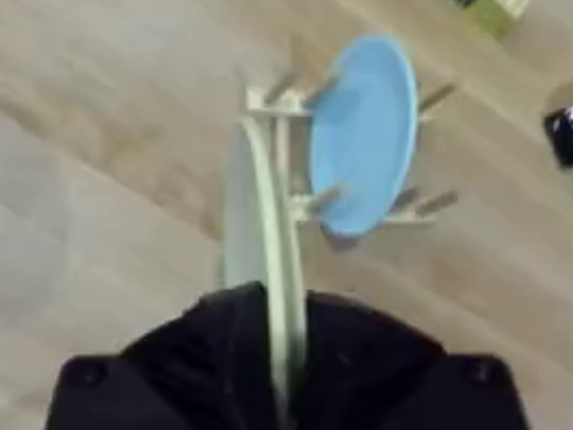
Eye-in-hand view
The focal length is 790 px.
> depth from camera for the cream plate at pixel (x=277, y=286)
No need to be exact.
7 inches.
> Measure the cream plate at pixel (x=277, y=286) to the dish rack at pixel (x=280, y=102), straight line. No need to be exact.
13 inches.
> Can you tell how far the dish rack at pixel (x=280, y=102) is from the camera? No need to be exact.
20 inches.
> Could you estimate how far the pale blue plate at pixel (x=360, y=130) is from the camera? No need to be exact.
18 inches.
